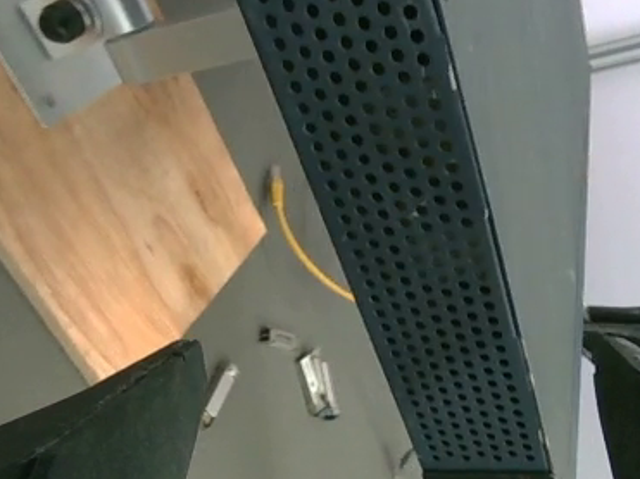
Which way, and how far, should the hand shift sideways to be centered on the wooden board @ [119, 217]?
18.6 cm to the left
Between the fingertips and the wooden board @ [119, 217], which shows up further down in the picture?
the fingertips
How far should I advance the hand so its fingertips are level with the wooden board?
23.3 cm
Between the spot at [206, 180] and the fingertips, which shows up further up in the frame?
the spot at [206, 180]
